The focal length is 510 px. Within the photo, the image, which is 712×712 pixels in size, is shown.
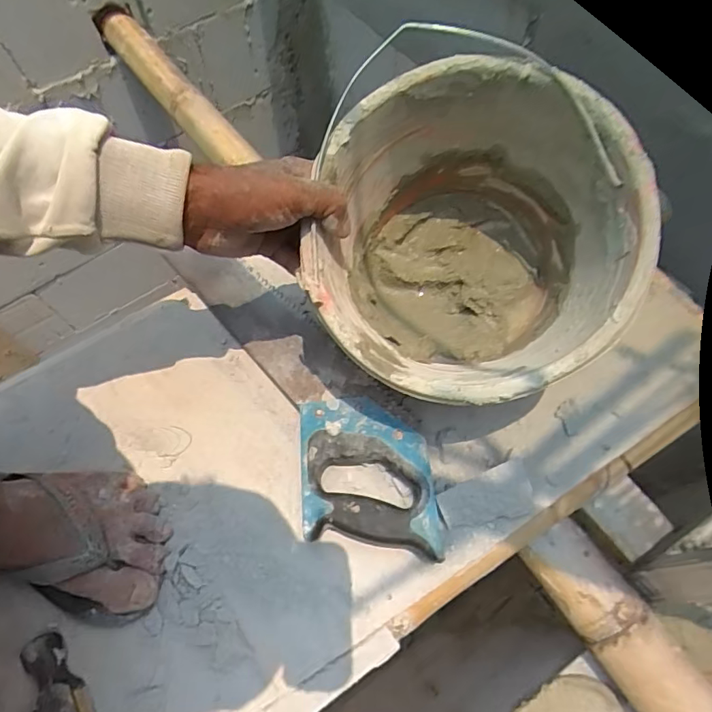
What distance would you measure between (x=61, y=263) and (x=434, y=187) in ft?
3.56

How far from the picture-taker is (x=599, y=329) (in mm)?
351

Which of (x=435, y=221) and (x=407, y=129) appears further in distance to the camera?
(x=435, y=221)

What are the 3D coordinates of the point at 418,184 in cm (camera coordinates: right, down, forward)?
(6.1, -16.5, 49.5)

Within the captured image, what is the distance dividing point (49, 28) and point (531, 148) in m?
0.90

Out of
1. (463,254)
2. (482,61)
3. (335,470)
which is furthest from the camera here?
(463,254)

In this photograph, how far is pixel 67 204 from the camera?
1.021ft

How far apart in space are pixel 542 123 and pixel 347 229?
0.18 m

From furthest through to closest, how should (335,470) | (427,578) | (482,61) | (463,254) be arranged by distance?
(463,254) → (335,470) → (427,578) → (482,61)

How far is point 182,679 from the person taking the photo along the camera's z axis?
1.305ft

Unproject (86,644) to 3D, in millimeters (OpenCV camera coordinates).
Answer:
(-219, 235, 418)

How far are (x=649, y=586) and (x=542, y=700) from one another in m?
0.15

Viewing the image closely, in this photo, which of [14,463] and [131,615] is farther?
[14,463]

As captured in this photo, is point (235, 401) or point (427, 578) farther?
point (235, 401)

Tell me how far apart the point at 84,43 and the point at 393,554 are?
3.333 feet

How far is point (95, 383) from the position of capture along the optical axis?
51.8 cm

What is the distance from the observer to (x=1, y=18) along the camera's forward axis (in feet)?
2.73

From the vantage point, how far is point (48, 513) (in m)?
0.41

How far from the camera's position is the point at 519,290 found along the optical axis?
0.49 metres

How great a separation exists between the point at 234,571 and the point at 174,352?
0.734 ft

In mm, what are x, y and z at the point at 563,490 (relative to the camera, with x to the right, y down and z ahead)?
(179, 116, 445)

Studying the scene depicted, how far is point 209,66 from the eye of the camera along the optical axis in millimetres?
1098

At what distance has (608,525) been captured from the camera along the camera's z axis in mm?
501
